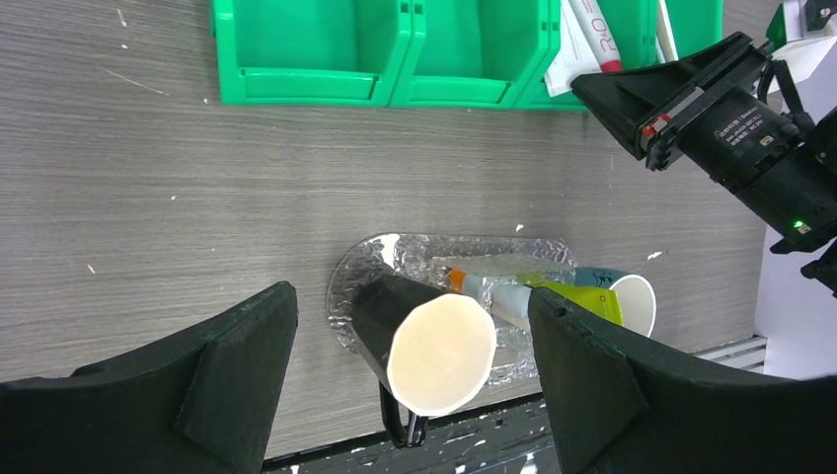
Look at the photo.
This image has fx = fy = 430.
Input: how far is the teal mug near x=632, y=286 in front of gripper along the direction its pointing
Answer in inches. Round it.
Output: Around 5 in forward.
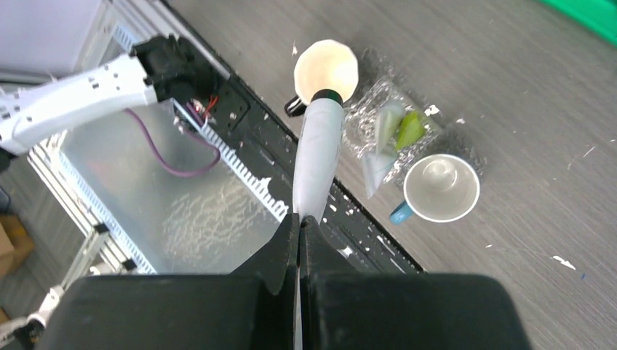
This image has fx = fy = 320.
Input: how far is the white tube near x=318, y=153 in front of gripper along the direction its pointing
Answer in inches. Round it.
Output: Around 1 in forward.
